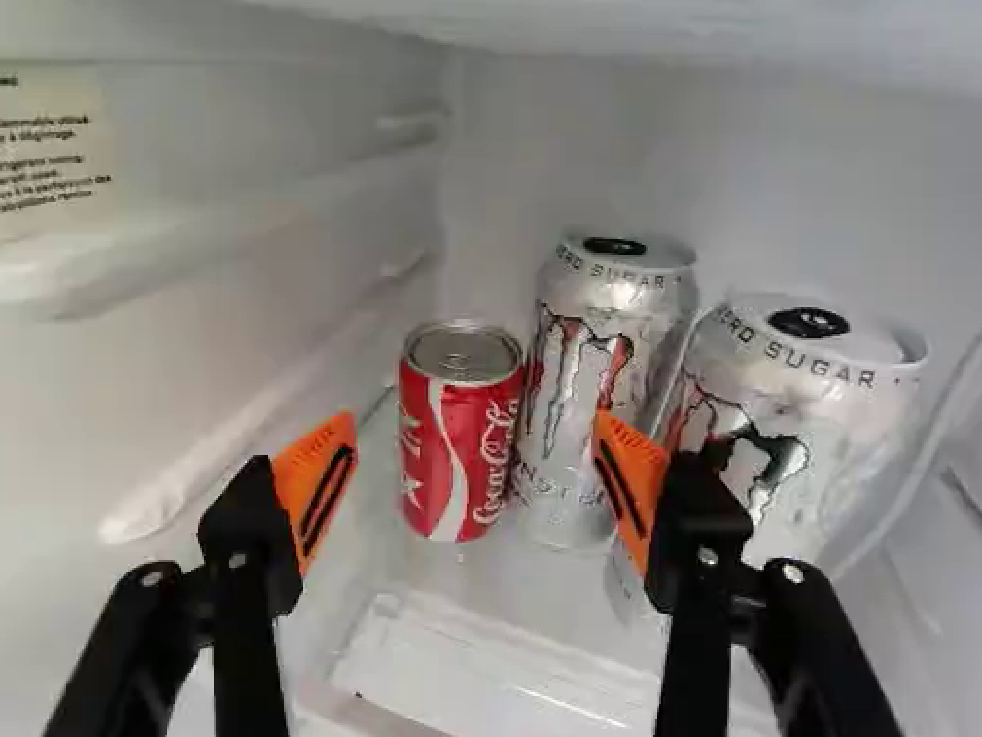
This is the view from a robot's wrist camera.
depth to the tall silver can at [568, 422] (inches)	7.3
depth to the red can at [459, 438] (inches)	7.8
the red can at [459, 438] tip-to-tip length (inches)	4.2
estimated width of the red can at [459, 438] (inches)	2.0
